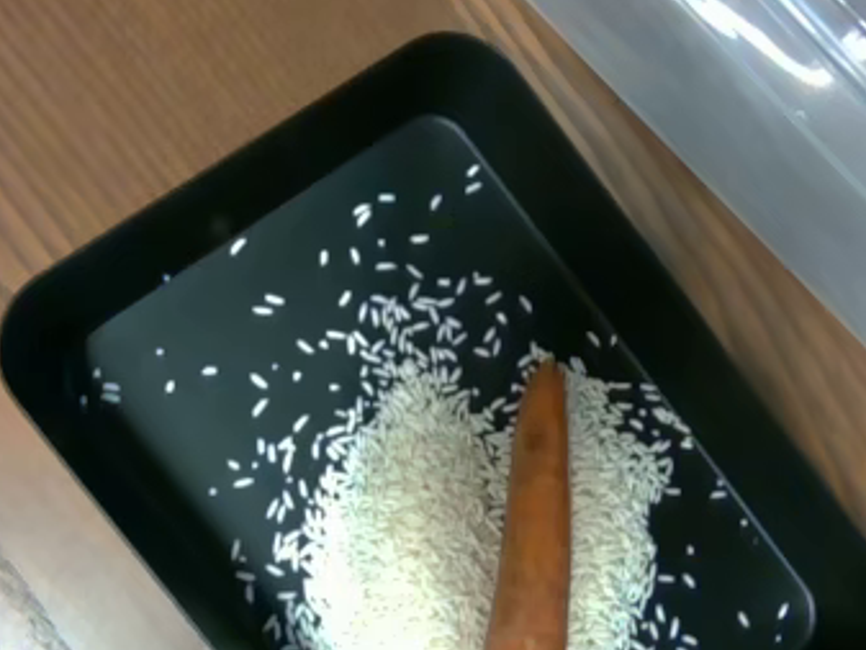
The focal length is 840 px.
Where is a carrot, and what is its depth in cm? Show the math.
Position in the image: (525, 646)
Edge pixels: (503, 555), (569, 563)
Size in the image = √((569 − 503)² + (563 − 555)²) = 66 px
Physical size ≈ 2.2 cm
Depth = focal length × physical size ÷ size in the image = 840 × 2.2 ÷ 66 = 28.0 cm
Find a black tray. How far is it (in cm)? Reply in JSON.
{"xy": [440, 111], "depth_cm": 30.3}
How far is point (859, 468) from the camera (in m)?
0.336
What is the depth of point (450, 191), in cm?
30.4
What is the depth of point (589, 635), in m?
0.297
